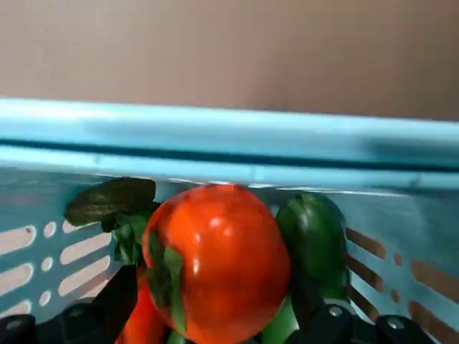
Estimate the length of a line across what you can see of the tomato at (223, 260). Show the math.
Physical size ≈ 5.5 cm
Endpoints: (180, 283), (279, 232)
Apparent size = sqrt((279 - 180)^2 + (283 - 232)^2) = 111 px
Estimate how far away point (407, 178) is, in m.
0.06
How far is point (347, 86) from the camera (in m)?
0.20
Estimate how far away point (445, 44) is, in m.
0.19
